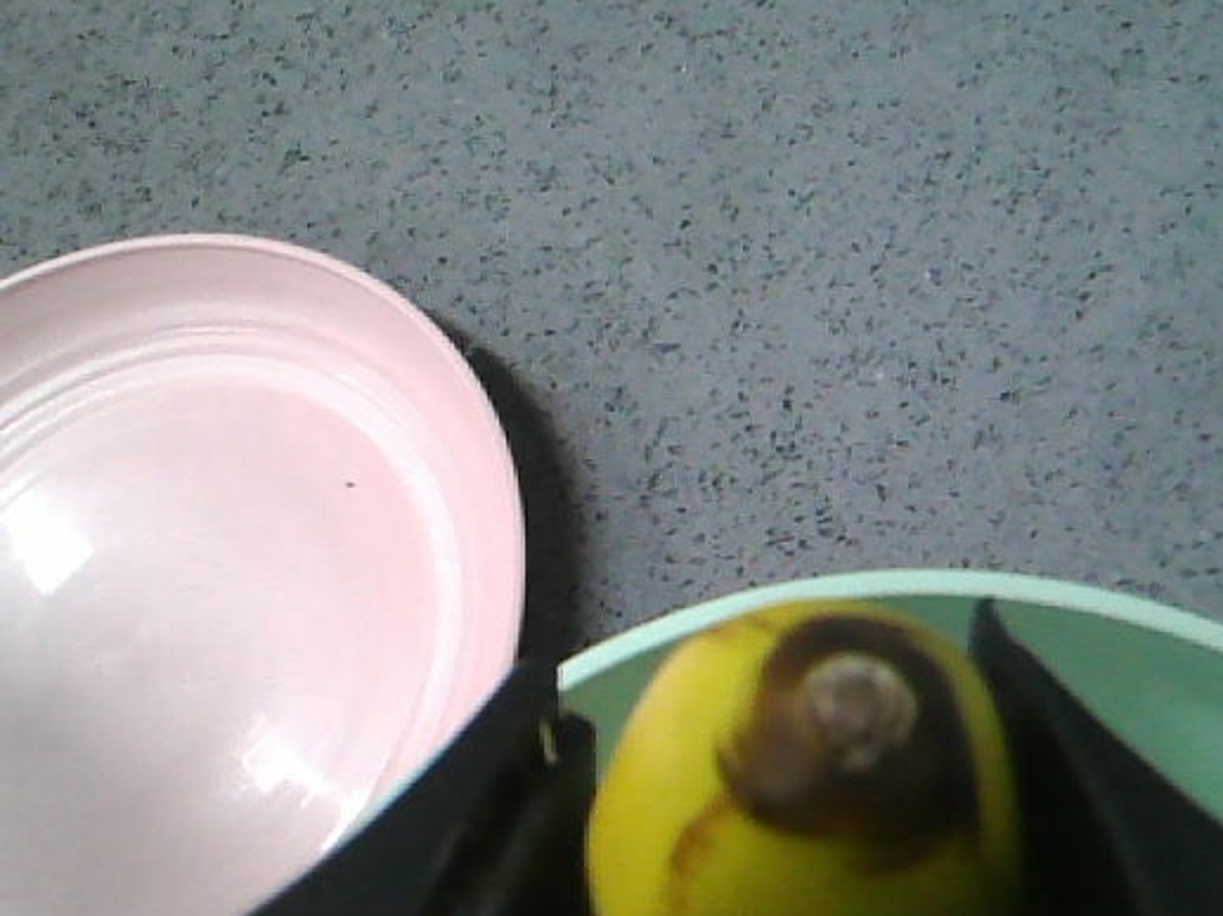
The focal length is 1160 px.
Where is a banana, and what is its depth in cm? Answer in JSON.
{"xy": [800, 850], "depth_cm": 7.7}
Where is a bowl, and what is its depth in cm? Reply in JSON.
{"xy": [261, 502], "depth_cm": 28.2}
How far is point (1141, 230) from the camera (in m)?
0.293
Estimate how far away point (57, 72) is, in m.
0.360
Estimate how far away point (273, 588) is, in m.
0.272
